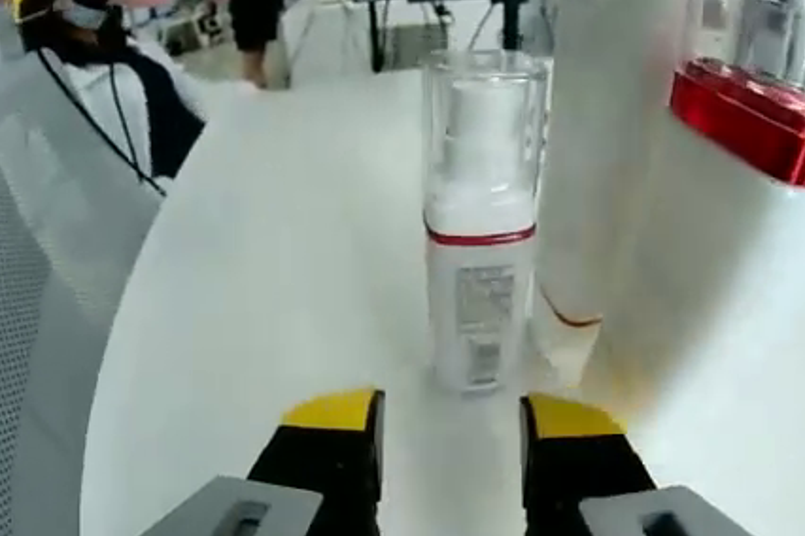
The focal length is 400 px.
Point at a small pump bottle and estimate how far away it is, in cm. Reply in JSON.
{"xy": [479, 225], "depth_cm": 9.6}
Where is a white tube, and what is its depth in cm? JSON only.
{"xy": [620, 80], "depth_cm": 9.0}
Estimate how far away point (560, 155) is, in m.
0.122
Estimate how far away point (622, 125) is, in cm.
9.3
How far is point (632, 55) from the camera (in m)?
0.085
